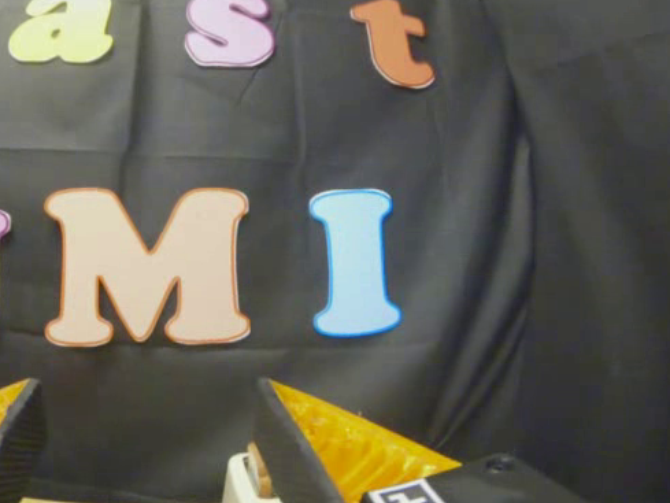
farther target (point (284, 346), point (488, 117)): Point (488, 117).
depth reading for point (355, 247): 91 centimetres.
point (337, 104) depth: 95 centimetres.
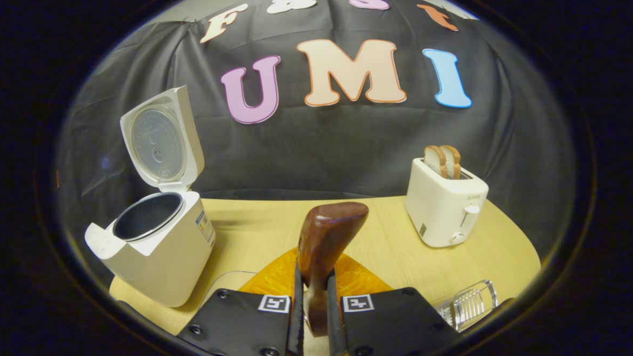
farther target (point (360, 129), the white toaster at pixel (444, 207)): Point (360, 129).
depth reading for the wooden table at pixel (390, 255): 31 centimetres.
point (267, 119) depth: 60 centimetres.
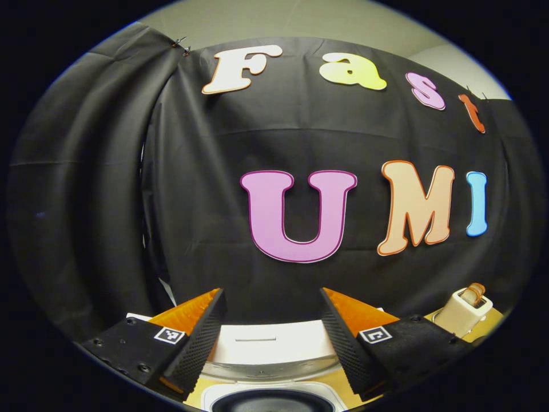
farther target (point (353, 319), point (149, 188)): Point (149, 188).
depth reading for point (178, 312): 9 centimetres.
point (163, 129) depth: 45 centimetres.
